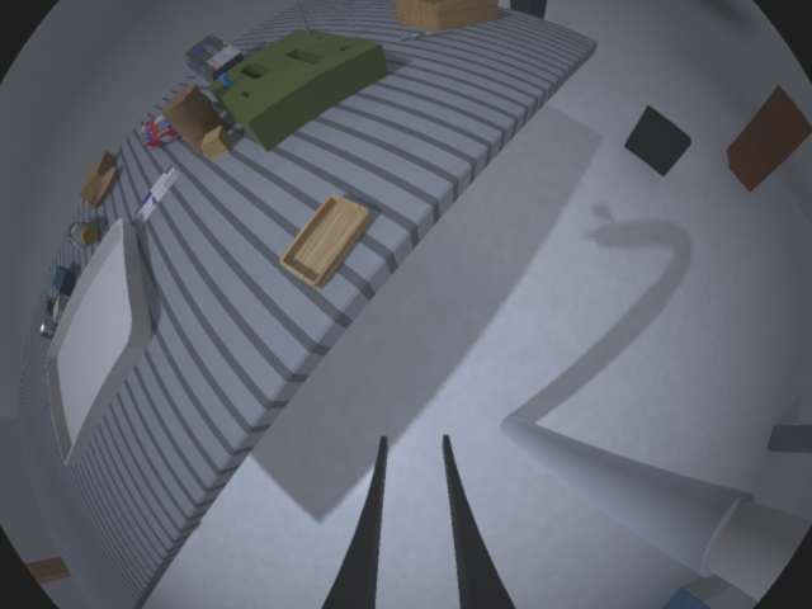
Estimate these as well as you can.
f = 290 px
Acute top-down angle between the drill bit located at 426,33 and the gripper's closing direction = 21°
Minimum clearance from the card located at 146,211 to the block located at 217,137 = 0.06 m
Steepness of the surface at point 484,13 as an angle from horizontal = 90°
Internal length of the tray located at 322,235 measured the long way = 0.06 m
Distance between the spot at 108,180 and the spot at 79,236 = 0.19 m
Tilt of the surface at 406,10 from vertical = 0°
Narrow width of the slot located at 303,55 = 0.02 m
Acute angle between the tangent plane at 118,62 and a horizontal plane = 90°
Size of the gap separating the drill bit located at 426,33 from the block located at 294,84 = 0.08 m
